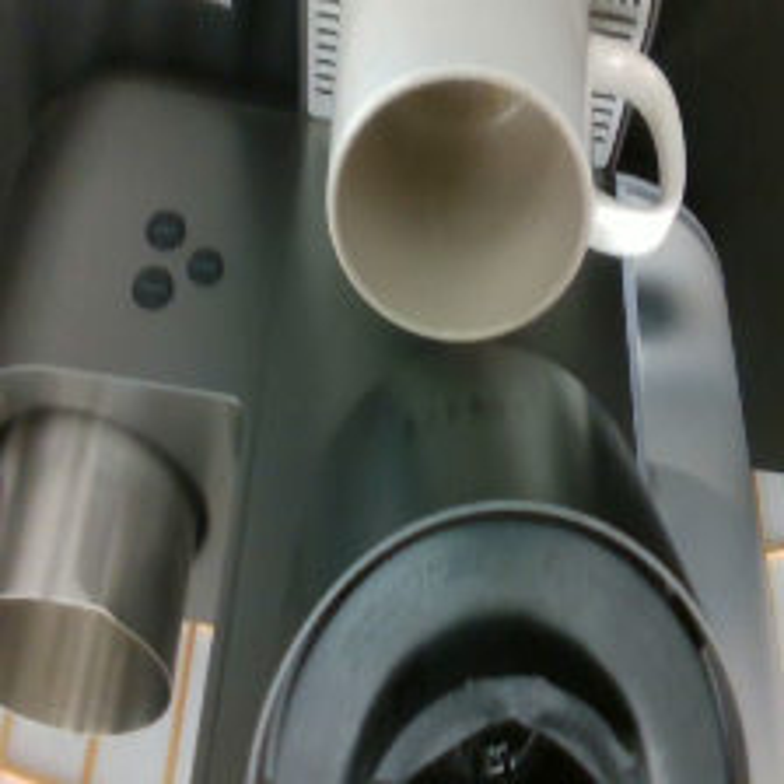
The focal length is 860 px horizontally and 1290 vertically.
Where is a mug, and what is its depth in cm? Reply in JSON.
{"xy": [463, 201], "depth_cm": 37.0}
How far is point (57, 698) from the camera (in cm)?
37.4
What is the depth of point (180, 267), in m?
0.36
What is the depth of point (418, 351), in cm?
34.7
